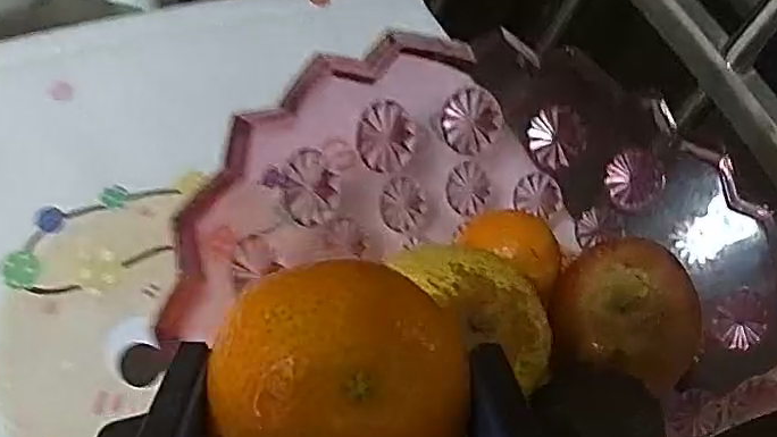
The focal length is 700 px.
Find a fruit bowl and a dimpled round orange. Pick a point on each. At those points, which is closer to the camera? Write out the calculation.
Fruit bowl: at (386, 148), depth ~ 28.3 cm
Dimpled round orange: at (335, 368), depth ~ 9.7 cm
Depths: 9.7 < 28.3
Closer: dimpled round orange
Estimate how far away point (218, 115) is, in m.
0.325
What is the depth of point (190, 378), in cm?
10.4
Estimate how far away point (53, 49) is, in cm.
32.6
